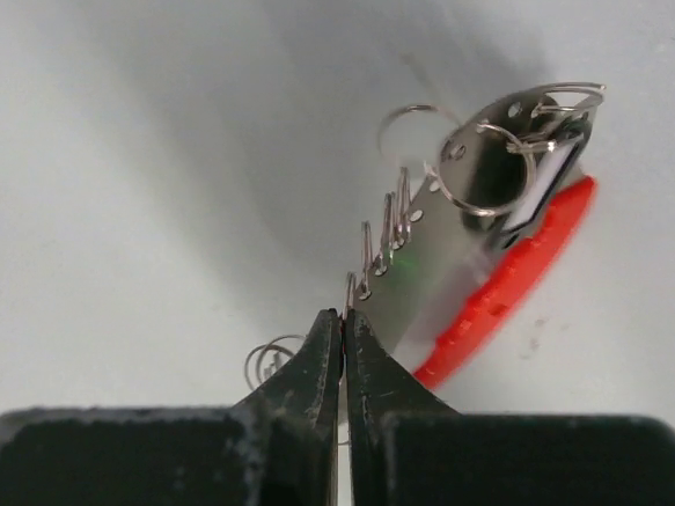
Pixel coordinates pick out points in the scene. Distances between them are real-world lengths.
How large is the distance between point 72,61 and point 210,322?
137 mm

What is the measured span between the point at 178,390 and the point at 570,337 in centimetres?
21.9

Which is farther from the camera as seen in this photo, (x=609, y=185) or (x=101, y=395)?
(x=101, y=395)

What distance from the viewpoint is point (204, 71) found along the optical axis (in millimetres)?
200

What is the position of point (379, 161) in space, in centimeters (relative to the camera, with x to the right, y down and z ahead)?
(1.6, -3.6, 19.5)

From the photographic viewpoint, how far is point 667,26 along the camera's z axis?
0.486 ft

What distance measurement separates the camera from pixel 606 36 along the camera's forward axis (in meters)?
0.154

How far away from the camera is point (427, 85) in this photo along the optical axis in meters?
0.177

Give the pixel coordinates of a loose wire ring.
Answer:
[269,357]

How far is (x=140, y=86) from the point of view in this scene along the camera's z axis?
212 millimetres

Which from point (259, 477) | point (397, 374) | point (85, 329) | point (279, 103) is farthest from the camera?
point (85, 329)

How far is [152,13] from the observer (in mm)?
196

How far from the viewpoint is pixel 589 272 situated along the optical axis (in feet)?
0.625

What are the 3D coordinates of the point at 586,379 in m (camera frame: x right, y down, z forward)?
(0.108, 0.055, 0.212)

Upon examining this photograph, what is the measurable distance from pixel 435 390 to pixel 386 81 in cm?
14.5

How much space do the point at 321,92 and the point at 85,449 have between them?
0.174 meters

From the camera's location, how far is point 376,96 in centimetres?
18.4

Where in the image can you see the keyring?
[515, 273]

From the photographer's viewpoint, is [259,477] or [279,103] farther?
[279,103]
